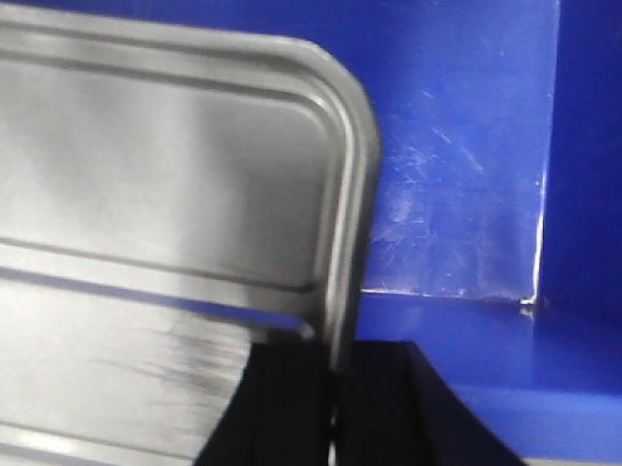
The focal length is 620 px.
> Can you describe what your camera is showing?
My camera shows a close-up of a silver metal piece with a rounded rim lying over a scuffed blue surface, with my dark gripper at the bottom edge.
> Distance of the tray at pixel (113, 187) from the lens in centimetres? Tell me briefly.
The camera is 12.5 centimeters from the tray at pixel (113, 187).
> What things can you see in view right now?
I can see a silver metal object with a raised rounded rim, a blue surface with a recessed panel, and my black gripper.
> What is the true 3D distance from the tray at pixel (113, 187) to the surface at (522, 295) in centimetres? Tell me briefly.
It's about 26.1 centimeters.
